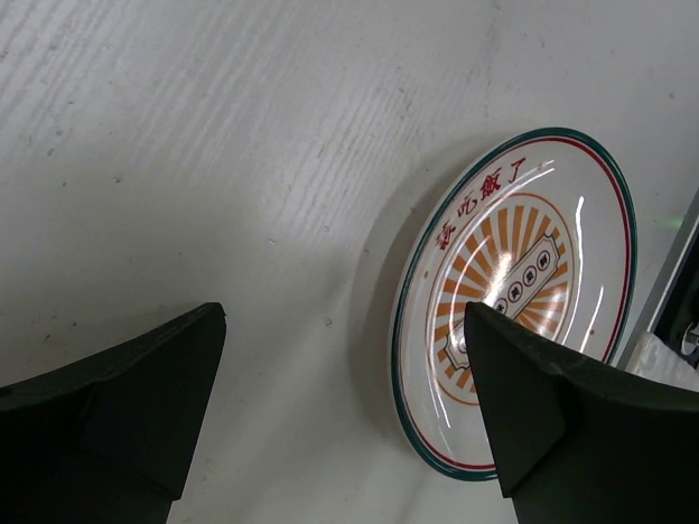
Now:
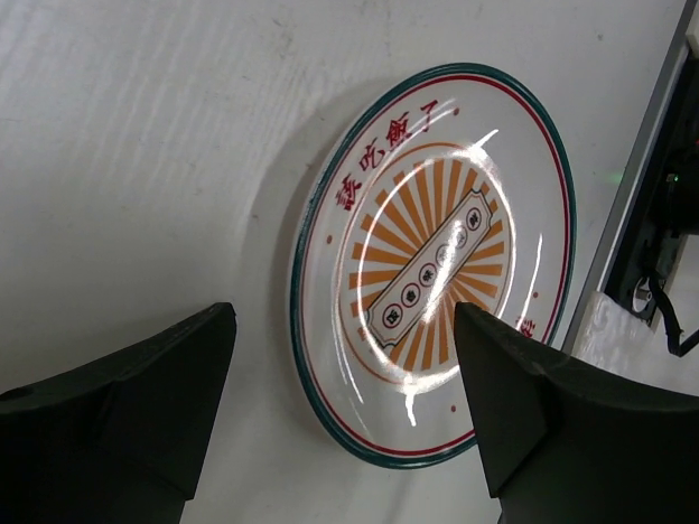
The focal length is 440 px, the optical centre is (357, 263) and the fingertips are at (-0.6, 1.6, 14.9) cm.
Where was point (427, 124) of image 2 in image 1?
[515, 178]
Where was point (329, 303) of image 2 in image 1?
[420, 329]
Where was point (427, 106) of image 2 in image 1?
[516, 163]
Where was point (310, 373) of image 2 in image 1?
[401, 389]
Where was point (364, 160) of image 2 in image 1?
[461, 208]
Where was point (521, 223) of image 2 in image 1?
[585, 267]
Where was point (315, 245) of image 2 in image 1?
[414, 279]
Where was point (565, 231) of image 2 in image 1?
[625, 276]
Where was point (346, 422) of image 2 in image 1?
[427, 438]
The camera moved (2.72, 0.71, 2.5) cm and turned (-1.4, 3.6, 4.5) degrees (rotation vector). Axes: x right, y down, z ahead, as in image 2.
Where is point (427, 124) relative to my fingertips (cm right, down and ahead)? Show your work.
Same point in image 1: (515, 178)
Lens distortion: small
Without the rotation = (515, 178) rotated by (1.4, -3.6, -4.5) degrees = (478, 158)
Shift in x = 478 - 427 = 51 px
Pixels from centre = 478 - 357 = 121 px
Depth = (focal length * move right - pixels from centre * move ahead) / shift = (440 * 2.72 - 121 * 2.5) / 51 = (1196.8 - 302.5) / 51 = 894.3 / 51 = 17.5 cm
Right of the camera = (x - centre x) * depth / focal length = (427 - 357) * 17.5 / 440 = 2.8 cm
Down from the camera = (y - centre y) * depth / focal length = (124 - 263) * 17.5 / 440 = -5.5 cm
Offset = (right, down, depth) - fingertips = (2.8, -5.5, 17.5) - (-0.6, 1.6, 14.9) = (3.4, -7.1, 2.6) cm
Between the fingers? no
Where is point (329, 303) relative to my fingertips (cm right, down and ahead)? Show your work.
Same point in image 1: (420, 329)
Lens distortion: small
Without the rotation = (420, 329) rotated by (1.4, -3.6, -4.5) degrees = (396, 314)
Shift in x = 396 - 329 = 67 px
Pixels from centre = 396 - 357 = 39 px
Depth = (focal length * move right - pixels from centre * move ahead) / shift = (440 * 2.72 - 39 * 2.5) / 67 = (1196.8 - 97.5) / 67 = 1099.3 / 67 = 16.4 cm
Right of the camera = (x - centre x) * depth / focal length = (329 - 357) * 16.4 / 440 = -1.0 cm
Down from the camera = (y - centre y) * depth / focal length = (303 - 263) * 16.4 / 440 = 1.5 cm
Offset = (right, down, depth) - fingertips = (-1.0, 1.5, 16.4) - (-0.6, 1.6, 14.9) = (-0.4, -0.1, 1.5) cm
Between the fingers? maybe
